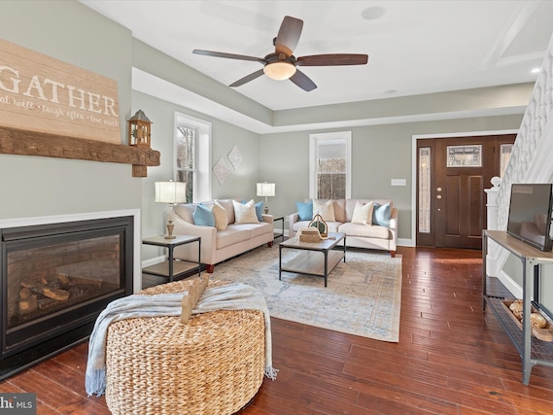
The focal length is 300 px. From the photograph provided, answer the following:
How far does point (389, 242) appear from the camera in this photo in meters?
4.96

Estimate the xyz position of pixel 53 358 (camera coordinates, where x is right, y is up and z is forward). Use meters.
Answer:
(-1.51, -1.02, 2.02)

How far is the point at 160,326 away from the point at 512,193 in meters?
2.96

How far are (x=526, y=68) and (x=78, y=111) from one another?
533cm

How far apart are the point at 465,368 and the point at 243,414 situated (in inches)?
55.8

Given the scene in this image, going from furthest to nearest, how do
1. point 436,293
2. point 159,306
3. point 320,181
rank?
1. point 320,181
2. point 436,293
3. point 159,306

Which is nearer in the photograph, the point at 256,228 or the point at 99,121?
the point at 99,121

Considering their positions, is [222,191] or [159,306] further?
[222,191]

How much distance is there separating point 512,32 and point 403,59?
1089 mm

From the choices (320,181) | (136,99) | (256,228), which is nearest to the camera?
(136,99)

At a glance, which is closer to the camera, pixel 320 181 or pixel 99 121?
pixel 99 121

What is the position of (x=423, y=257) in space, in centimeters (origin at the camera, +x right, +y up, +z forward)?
(245, -83, 490)

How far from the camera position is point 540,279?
250cm

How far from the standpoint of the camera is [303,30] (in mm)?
3040

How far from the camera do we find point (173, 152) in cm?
461

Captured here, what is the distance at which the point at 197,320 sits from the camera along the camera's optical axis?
1586mm

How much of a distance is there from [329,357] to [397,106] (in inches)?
184

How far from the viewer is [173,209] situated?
437 centimetres

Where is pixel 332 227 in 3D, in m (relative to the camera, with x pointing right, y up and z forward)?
(1.02, -0.37, 5.32)

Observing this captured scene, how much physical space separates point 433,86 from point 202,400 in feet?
17.2

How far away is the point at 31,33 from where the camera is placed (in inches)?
83.7

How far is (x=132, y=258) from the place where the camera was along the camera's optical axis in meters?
2.82

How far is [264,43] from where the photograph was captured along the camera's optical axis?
10.8ft
